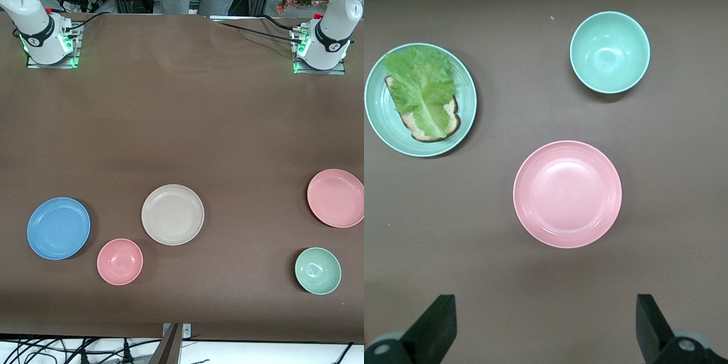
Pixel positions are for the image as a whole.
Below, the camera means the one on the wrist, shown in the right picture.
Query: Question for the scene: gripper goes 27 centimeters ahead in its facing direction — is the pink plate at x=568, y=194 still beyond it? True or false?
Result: true
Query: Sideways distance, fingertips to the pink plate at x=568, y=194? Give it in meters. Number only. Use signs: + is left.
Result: -0.013
